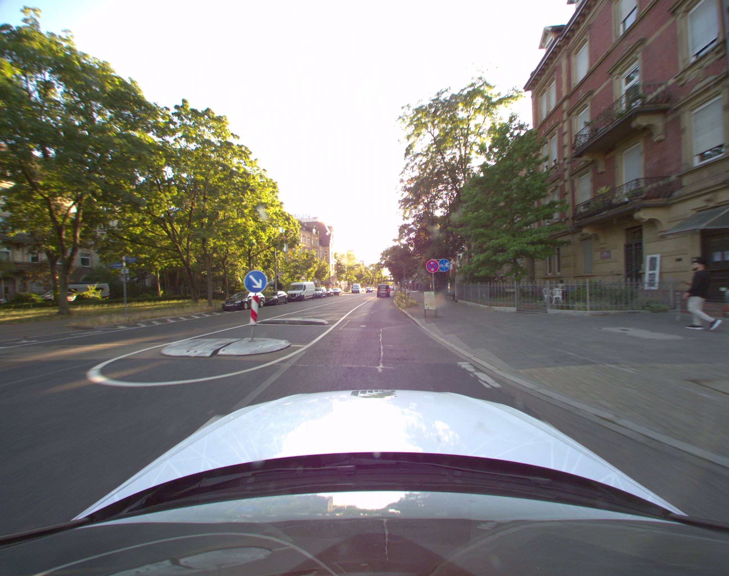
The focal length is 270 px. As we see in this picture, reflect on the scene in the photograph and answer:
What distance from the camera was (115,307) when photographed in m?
23.2

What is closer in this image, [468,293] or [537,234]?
[537,234]

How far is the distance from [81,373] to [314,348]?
15.0 ft

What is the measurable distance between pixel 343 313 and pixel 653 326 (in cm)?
1329

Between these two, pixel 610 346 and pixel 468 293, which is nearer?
pixel 610 346

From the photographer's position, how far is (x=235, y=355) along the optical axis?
6.33m

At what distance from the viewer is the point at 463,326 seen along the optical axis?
10.3m

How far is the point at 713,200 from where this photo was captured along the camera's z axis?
8.98m

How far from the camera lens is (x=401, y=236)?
3133cm

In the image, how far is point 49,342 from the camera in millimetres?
9776

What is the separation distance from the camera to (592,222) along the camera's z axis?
13.0 m

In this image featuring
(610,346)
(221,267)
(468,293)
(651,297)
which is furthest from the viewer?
(221,267)

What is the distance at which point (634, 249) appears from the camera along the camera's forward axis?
12158 millimetres

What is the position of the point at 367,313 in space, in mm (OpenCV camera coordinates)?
(-137, 1655, 16778)

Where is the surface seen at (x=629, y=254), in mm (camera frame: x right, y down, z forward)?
(11975, -1435, 12551)

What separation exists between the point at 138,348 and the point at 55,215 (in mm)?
13702

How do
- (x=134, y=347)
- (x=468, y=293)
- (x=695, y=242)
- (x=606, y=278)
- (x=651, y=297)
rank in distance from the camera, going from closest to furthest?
1. (x=134, y=347)
2. (x=695, y=242)
3. (x=651, y=297)
4. (x=606, y=278)
5. (x=468, y=293)

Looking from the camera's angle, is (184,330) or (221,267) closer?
(184,330)

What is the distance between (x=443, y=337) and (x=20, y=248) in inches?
2064

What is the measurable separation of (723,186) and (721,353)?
23.3 feet

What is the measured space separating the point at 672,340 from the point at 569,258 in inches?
458

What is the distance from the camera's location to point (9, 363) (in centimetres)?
642

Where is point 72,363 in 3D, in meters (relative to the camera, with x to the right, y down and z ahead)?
(-6.83, 1.75, 6.28)
